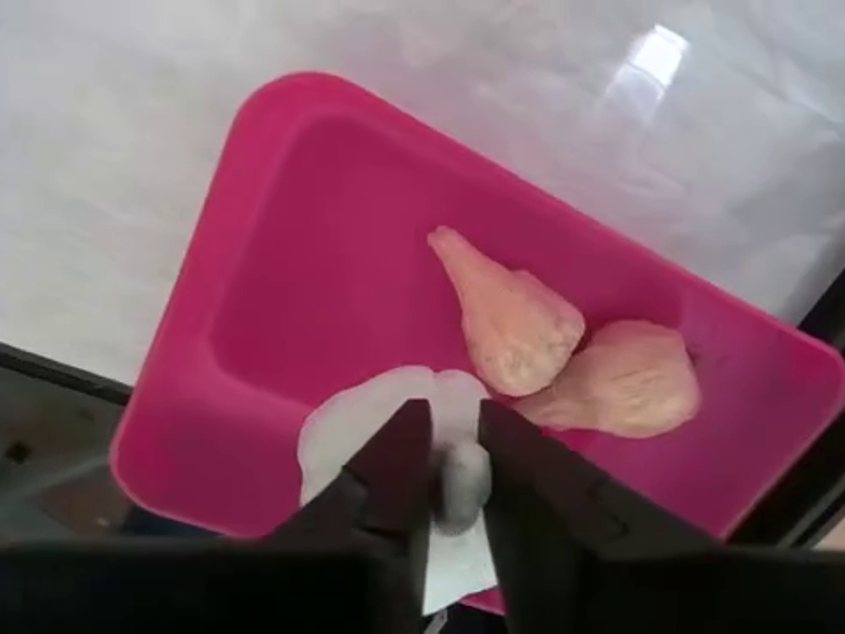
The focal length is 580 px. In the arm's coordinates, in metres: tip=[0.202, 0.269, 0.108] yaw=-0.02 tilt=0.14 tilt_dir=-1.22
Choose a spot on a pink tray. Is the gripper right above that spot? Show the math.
Pink tray: pixel (279, 317)
Spot straight below the gripper: (422, 237)
Error right in the image ≈ -0.050 m
Error up in the image ≈ -0.030 m
Image right, in the arm's axes = (cos(yaw), sin(yaw)) = (cos(-0.02), sin(-0.02)) = (1.000, -0.020)
Image up, in the arm's axes = (-sin(yaw), cos(yaw)) = (0.020, 1.000)
Move = error right × image right + error up × image up = -0.050 × (1.000, -0.020) + (-0.030) × (0.020, 1.000) = (-0.051, -0.029) m
Goal = tip + move = (0.202, 0.269) + (-0.051, -0.029) = (0.151, 0.240) m
Length of the move = √((-0.051)² + (-0.029)²) = 0.059 m
Lined up (within 0.02 m)? 0.059 ≥ 0.02, so no
